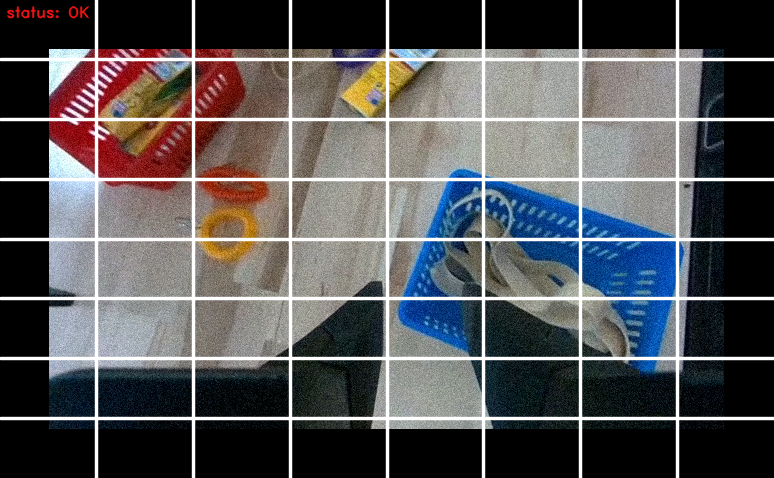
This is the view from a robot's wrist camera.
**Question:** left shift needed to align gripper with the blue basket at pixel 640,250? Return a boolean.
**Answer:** False

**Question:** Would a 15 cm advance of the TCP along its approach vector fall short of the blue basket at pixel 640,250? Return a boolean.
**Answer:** False

